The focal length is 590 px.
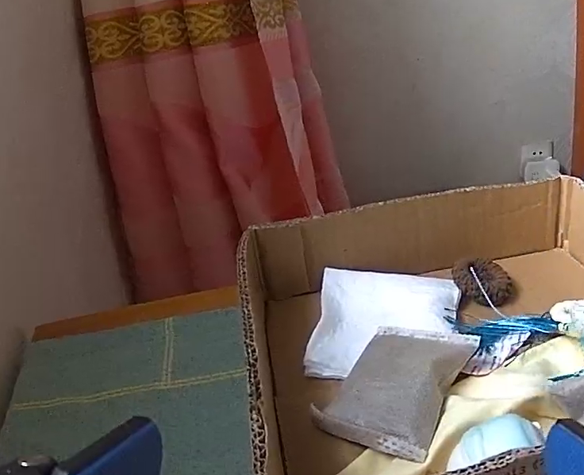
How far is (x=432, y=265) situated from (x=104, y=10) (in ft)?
1.822

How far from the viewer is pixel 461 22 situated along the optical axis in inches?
45.61

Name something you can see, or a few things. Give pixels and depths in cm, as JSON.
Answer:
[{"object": "yellow cloth", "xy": [519, 385], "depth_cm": 27.9}, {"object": "brown scrunchie", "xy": [480, 279], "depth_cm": 38.2}, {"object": "white folded cloth", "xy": [377, 306], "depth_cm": 37.6}, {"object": "pink curtain", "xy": [201, 67], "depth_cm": 75.7}, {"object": "green checked mat", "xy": [121, 385], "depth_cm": 37.7}, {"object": "blue tassel", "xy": [515, 327], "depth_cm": 33.9}]

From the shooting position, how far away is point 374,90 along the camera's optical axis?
1.201 metres

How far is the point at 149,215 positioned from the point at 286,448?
22.54 inches

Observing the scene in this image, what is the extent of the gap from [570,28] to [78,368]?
1.235 m

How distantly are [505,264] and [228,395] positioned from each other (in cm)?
22.7

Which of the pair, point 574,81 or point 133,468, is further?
point 574,81

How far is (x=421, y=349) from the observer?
0.304 m

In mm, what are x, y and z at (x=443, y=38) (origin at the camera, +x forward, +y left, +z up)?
(1170, -311, 424)

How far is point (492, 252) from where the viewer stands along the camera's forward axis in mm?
433

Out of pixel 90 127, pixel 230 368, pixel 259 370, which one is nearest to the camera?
pixel 259 370

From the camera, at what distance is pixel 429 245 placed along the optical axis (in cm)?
42.4

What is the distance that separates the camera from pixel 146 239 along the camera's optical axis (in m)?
0.820

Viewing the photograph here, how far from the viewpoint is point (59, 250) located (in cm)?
58.0

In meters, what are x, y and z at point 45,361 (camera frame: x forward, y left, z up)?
(0.411, 0.187, -0.089)

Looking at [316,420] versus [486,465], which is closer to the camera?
[486,465]

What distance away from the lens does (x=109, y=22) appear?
2.360 ft
